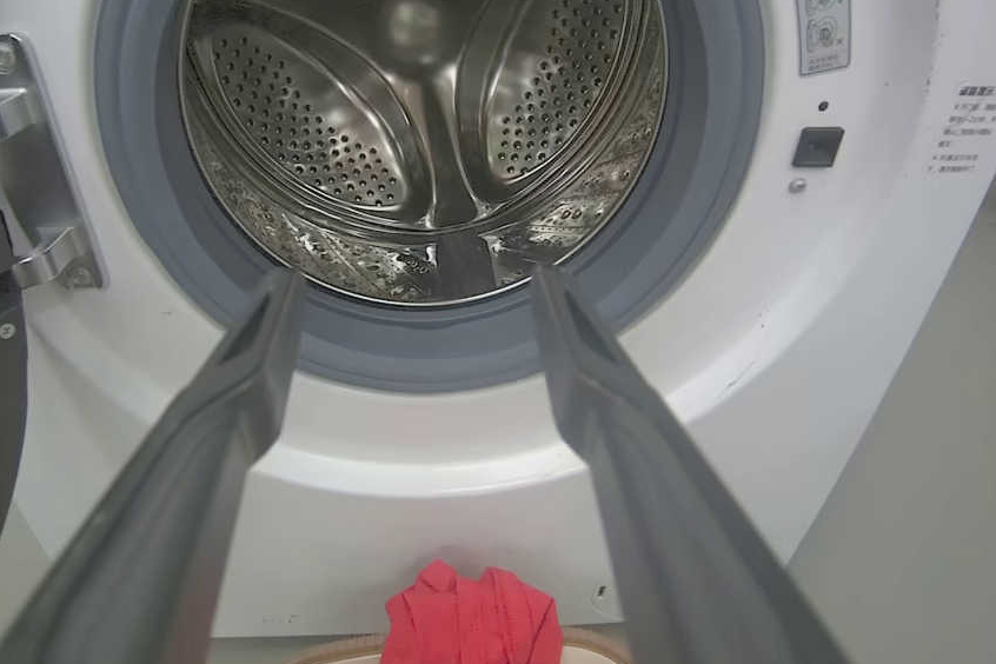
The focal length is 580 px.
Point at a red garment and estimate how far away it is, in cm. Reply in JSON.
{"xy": [476, 633], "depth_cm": 38.9}
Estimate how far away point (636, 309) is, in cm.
35.4
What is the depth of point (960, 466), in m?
0.686
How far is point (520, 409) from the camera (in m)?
0.401
